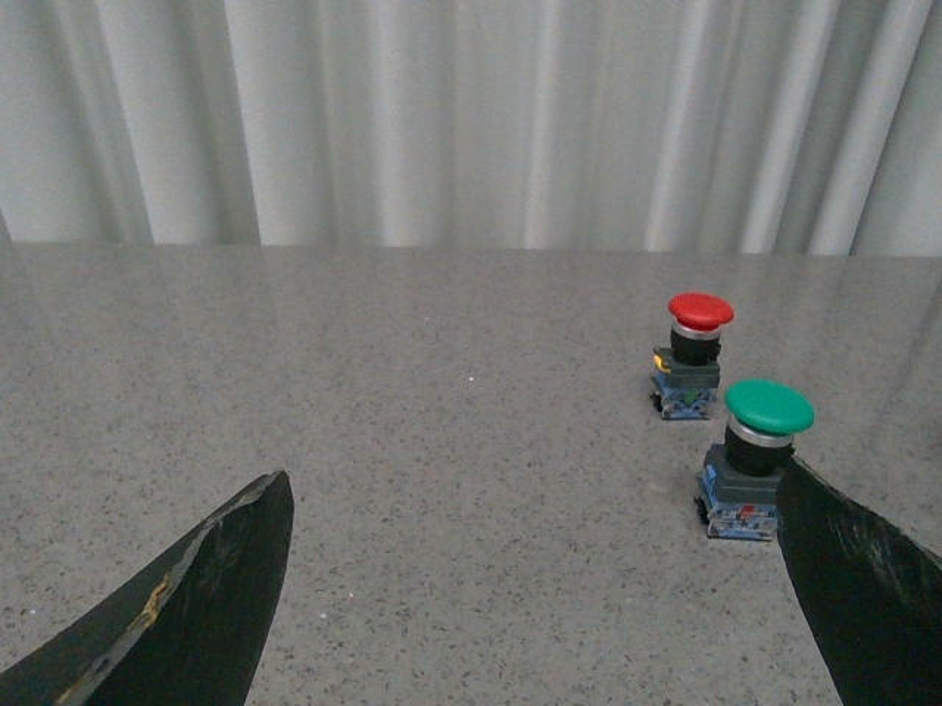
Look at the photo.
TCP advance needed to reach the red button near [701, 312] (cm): 23.5
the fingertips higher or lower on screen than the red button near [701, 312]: lower
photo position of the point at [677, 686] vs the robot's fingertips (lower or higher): lower
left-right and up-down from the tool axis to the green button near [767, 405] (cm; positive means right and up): (12.2, -7.9)
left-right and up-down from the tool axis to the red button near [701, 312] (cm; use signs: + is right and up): (12.7, -8.1)
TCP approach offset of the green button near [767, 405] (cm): 13.6
